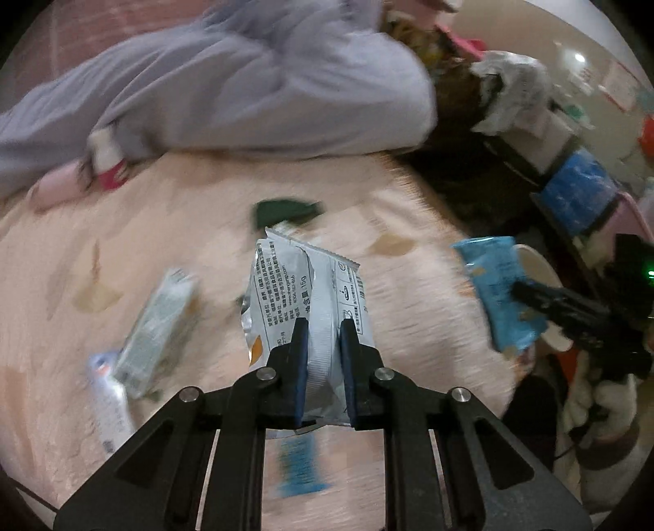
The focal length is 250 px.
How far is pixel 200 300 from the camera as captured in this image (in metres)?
0.234

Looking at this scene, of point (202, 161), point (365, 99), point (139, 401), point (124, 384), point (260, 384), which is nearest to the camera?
point (260, 384)

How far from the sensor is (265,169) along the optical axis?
35.6cm

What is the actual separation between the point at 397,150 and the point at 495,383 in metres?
0.433

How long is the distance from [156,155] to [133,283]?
227 mm

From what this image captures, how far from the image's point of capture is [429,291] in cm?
28.8

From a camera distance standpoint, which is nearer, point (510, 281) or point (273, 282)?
point (273, 282)

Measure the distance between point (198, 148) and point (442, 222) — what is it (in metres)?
0.394

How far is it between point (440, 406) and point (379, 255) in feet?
0.836

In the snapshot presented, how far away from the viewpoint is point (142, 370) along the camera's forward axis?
0.145m

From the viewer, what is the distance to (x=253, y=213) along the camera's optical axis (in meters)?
0.316

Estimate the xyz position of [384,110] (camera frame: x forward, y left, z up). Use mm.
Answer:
(303, -88, 223)

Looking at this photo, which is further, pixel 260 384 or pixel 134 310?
pixel 134 310

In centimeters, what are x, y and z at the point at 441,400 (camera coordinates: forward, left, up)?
(6.8, -3.9, -4.4)

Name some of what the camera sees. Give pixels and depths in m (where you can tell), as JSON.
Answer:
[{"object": "pink bedspread", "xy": [409, 196], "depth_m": 0.371}, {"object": "pale tube", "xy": [108, 396]}, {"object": "red band", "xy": [112, 177]}, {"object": "silver snack wrapper", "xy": [286, 282], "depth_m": 0.138}]

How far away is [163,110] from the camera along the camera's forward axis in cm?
24.2

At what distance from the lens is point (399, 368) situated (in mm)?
224

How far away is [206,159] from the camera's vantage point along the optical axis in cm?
34.2
